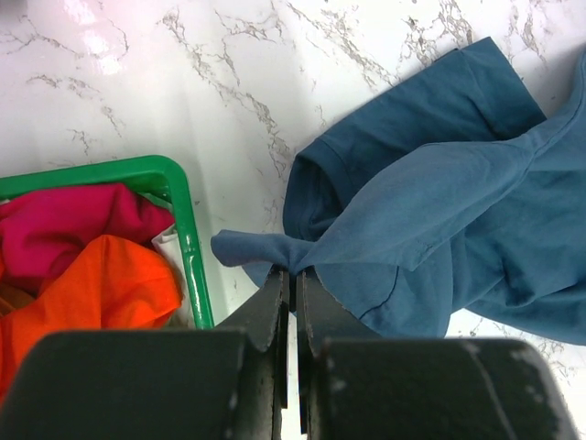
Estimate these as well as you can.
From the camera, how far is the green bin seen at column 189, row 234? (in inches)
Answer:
The green bin seen at column 189, row 234 is at a depth of 8.9 in.
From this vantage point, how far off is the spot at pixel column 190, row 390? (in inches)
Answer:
The spot at pixel column 190, row 390 lies at roughly 1.2 in from the camera.
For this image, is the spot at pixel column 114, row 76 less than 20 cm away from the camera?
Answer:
Nope.
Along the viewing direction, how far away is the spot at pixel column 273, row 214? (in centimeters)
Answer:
From the lens, the spot at pixel column 273, row 214 is about 29.7 cm away.
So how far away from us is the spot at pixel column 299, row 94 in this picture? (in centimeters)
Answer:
The spot at pixel column 299, row 94 sits 29.8 cm from the camera.
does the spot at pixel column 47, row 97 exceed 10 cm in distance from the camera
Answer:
Yep.
